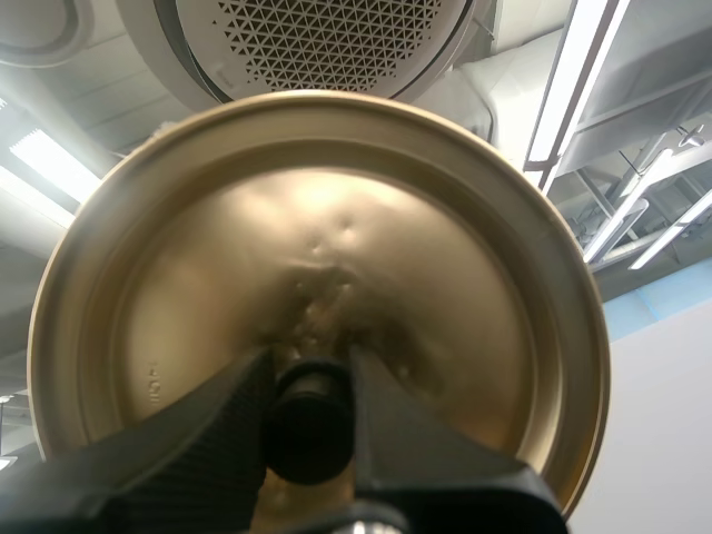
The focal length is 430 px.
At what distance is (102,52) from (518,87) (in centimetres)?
219.1

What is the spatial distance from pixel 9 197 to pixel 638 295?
5.956 m

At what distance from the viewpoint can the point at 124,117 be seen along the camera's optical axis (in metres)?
2.619

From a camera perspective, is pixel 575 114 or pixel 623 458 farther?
pixel 575 114

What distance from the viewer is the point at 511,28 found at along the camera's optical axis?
83.59 inches

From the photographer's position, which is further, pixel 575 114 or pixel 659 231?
pixel 659 231

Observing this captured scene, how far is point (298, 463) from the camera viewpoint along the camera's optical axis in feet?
0.371

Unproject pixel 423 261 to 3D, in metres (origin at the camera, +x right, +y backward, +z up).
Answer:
(0.019, -0.137, 0.001)

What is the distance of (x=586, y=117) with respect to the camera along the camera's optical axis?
89.87 inches

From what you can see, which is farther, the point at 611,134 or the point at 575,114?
the point at 611,134

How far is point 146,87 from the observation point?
2513 mm

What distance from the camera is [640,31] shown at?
191.7cm

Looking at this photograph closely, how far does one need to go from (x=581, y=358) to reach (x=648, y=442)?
19.34 inches

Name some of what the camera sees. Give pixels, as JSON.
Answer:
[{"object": "lid", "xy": [334, 210]}]

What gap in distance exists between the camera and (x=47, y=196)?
215.2cm

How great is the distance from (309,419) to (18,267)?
304.4 centimetres

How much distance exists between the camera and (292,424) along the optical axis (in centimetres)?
11.2

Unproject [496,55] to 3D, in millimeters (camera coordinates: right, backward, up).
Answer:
(694, -2247, 1104)
